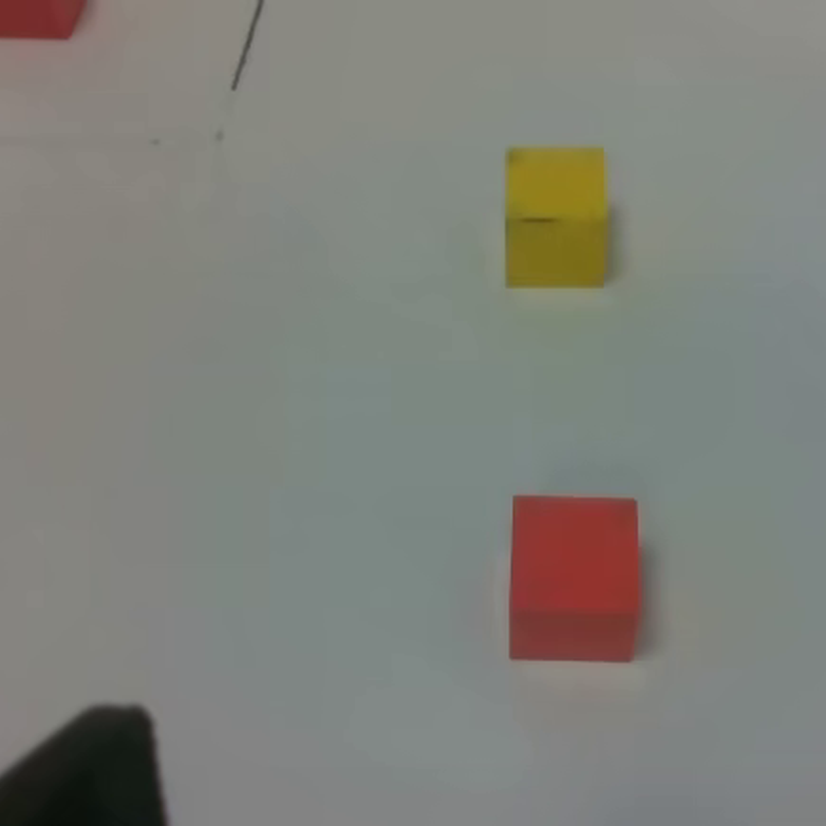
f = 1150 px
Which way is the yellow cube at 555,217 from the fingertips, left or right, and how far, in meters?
Close to 0.023 meters right.

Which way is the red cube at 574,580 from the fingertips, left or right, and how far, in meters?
Close to 0.022 meters right.

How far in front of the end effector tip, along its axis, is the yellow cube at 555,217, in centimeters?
Roughly 34.9 centimeters.

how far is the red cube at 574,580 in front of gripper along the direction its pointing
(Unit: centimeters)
Around 21.4 centimeters to go.

